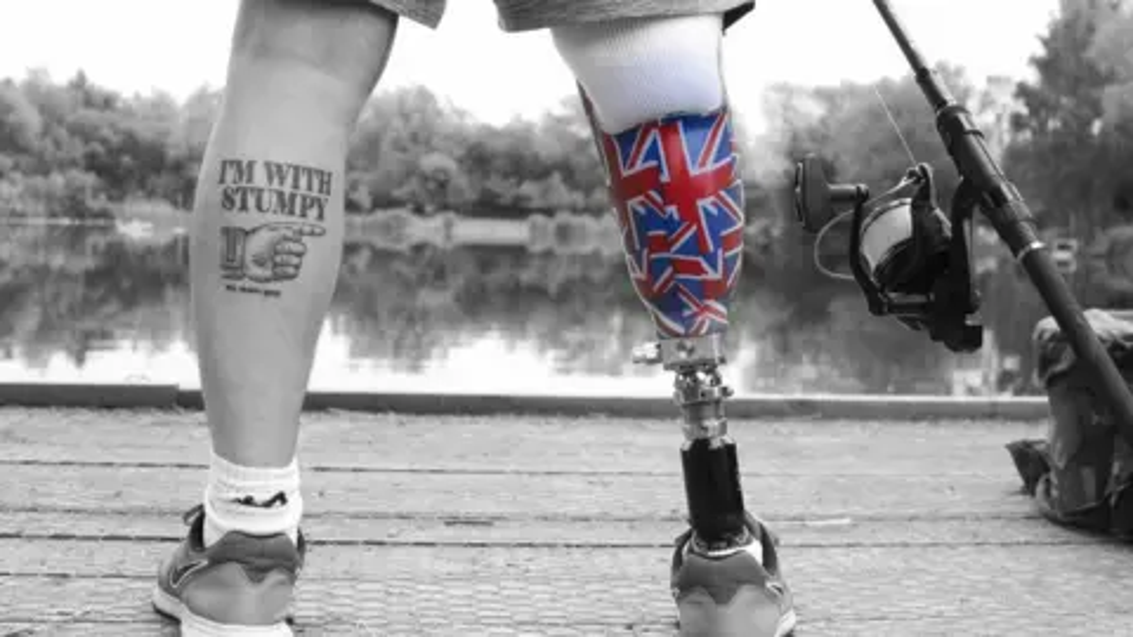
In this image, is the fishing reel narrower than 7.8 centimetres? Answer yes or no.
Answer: no
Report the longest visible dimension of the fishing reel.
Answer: 18 centimetres
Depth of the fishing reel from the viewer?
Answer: 144 centimetres
